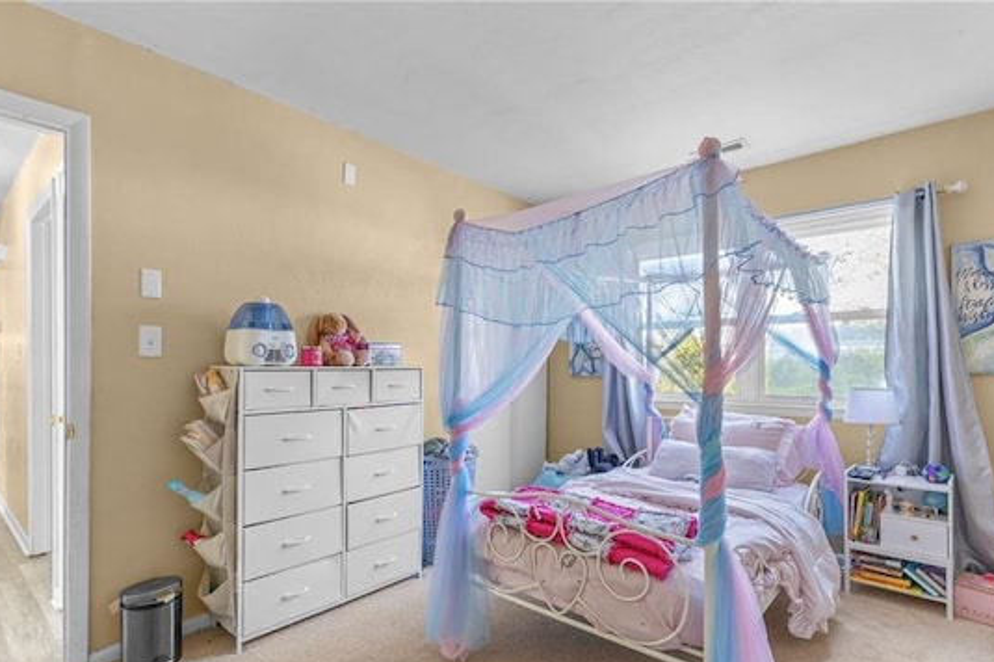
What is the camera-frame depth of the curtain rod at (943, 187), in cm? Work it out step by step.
Opposite edges: (918, 187), (968, 187)
True span parallel to the image plane: about 28.9 cm
Span in pixels = 968 - 918 = 50 px
Focal length: about 520 px
Distance from the camera = focal length * true span / span in pixels = 520 * 28.9 / 50 = 300.6 cm
